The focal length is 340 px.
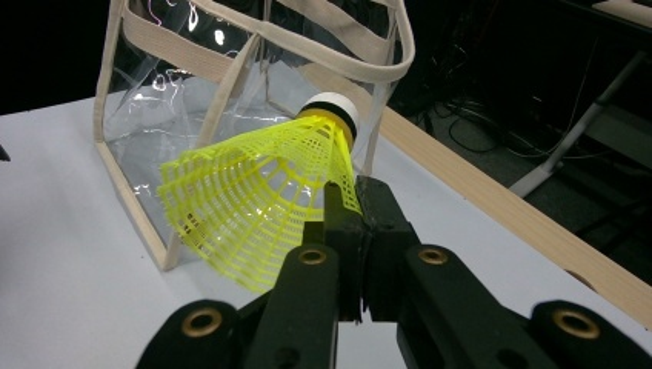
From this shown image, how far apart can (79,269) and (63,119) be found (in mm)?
227

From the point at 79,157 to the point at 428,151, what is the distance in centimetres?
44.6

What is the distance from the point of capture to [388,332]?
0.913ft

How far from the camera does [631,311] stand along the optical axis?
13.89 inches

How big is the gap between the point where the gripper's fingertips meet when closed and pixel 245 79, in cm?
17.2

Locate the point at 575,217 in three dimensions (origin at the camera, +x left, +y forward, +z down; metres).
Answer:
(-1.029, 1.363, 0.139)

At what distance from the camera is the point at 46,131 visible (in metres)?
0.386

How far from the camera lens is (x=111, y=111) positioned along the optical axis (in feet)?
1.249

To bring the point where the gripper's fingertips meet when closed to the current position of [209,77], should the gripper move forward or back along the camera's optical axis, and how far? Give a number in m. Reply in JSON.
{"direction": "forward", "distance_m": 0.158}

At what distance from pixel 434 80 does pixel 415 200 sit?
1.544 metres

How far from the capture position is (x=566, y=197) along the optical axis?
4.750 ft

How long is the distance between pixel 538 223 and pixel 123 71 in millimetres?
519

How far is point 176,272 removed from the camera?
11.37 inches

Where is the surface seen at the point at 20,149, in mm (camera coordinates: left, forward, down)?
(331, 360, -37)

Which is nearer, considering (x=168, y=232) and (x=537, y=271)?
(x=168, y=232)

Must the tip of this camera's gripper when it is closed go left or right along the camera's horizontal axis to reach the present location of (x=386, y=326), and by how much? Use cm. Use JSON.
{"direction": "right", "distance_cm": 4.3}

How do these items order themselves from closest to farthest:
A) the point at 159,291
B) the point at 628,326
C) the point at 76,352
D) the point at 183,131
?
1. the point at 76,352
2. the point at 159,291
3. the point at 628,326
4. the point at 183,131

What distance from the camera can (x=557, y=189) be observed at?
1.473 m

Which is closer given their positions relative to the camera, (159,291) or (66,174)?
(159,291)

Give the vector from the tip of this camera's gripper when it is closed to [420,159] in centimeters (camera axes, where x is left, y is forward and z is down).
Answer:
(-12.9, 37.2, -4.2)

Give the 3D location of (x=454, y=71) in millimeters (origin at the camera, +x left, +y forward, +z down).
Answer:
(-702, 1812, -612)

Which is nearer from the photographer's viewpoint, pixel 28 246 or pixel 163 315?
pixel 163 315

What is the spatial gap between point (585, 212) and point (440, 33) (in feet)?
3.256

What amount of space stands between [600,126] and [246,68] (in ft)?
5.179

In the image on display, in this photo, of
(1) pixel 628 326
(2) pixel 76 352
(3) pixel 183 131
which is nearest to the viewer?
(2) pixel 76 352

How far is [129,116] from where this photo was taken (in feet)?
1.261

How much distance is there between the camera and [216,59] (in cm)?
26.3
